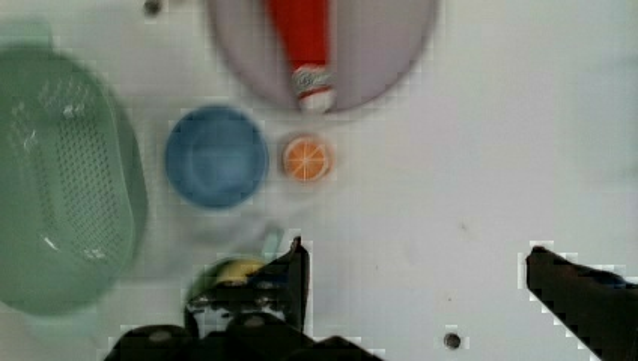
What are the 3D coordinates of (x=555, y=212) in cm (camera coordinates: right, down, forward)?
(25.6, 4.2, 52.0)

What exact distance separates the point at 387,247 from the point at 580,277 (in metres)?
0.39

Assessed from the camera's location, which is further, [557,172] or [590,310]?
[557,172]

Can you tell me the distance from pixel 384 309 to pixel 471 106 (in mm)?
249

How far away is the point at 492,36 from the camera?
0.51m

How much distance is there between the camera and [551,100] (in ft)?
1.69

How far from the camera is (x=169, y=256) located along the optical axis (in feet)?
1.74

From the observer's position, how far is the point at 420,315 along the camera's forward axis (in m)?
0.53

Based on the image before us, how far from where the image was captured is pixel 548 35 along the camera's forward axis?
511mm

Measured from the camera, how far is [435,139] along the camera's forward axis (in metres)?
0.52

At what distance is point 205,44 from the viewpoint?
19.71 inches

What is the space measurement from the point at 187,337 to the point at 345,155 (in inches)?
16.88

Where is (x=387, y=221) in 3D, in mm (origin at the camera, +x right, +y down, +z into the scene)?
(69, 52, 524)

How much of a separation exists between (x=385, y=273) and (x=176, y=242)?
9.46 inches

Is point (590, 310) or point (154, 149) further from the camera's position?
point (154, 149)

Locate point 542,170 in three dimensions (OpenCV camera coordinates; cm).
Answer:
(24.0, -0.5, 51.7)

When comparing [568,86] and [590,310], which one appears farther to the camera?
[568,86]

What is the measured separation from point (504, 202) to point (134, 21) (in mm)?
447

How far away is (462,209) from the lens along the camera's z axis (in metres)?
0.52

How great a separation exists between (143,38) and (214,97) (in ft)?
0.31

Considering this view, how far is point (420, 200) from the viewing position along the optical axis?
52.2cm
